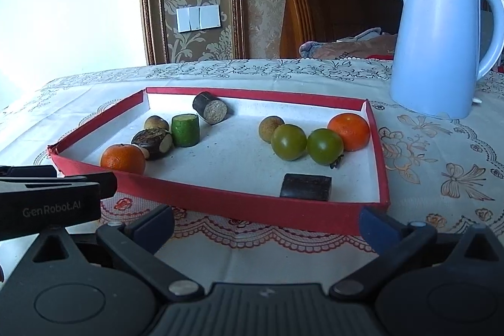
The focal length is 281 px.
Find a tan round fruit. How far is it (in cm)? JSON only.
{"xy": [271, 129], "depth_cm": 28.4}
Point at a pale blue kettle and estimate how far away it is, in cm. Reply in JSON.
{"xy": [441, 43], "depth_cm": 32.6}
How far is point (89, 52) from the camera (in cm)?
79.0
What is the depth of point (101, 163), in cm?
22.5
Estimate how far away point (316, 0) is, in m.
1.199
